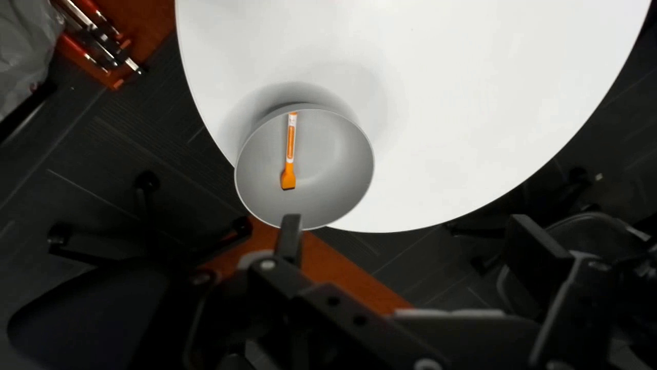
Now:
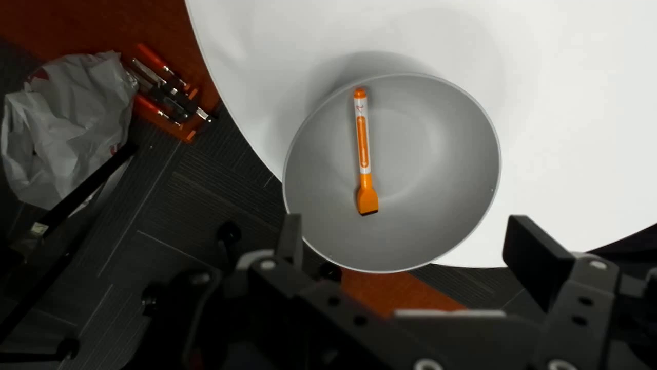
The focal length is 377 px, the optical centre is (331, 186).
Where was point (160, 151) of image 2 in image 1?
[82, 94]
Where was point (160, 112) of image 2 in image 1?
[87, 55]
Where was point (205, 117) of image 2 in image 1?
[135, 68]
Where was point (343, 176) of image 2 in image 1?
[274, 161]
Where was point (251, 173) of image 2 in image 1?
[176, 128]
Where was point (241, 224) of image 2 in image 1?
[160, 174]
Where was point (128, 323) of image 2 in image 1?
[27, 260]
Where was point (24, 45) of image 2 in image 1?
out of view
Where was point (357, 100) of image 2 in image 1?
[291, 116]
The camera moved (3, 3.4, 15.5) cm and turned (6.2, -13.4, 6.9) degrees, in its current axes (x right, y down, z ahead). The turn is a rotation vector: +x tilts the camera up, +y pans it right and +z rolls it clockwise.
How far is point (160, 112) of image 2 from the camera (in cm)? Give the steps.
Match in image 1: (87, 55)
Lens distortion: small
Corrected for the turn = (87, 55) rotated by (-6.2, 13.4, -6.9) degrees = (192, 132)
Shift in x = 192 - 160 = 32 px
Pixels from centre = 192 - 331 = -139 px
Depth = (focal length · move right - pixels from centre · move ahead) / shift = (377 · 3 - (-139) · 15.5) / 32 = (1131 - (-2154.5)) / 32 = 3285.5 / 32 = 102.7 cm
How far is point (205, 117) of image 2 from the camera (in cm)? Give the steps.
Match in image 1: (135, 68)
Lens distortion: small
Corrected for the turn = (135, 68) rotated by (-6.2, 13.4, -6.9) degrees = (231, 136)
Shift in x = 231 - 205 = 26 px
Pixels from centre = 231 - 331 = -100 px
Depth = (focal length · move right - pixels from centre · move ahead) / shift = (377 · 3 - (-100) · 15.5) / 26 = (1131 - (-1550)) / 26 = 2681 / 26 = 103.1 cm
